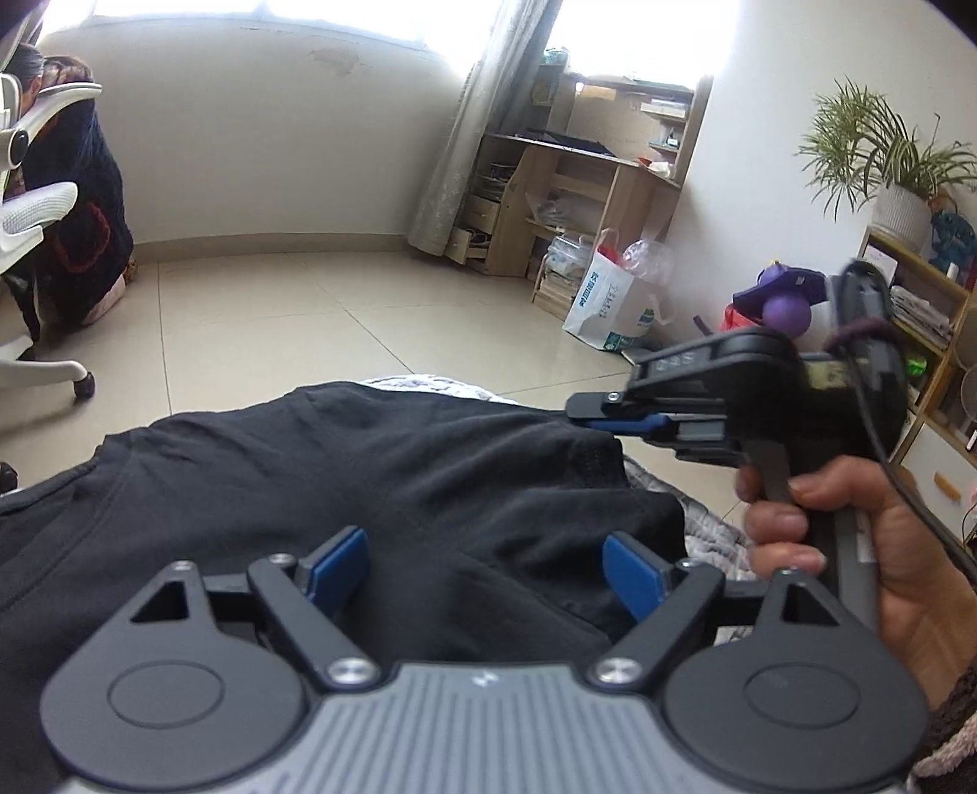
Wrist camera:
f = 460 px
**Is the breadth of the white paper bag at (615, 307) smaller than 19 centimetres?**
No.

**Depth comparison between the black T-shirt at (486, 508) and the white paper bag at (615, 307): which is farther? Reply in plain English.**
The white paper bag, by depth.

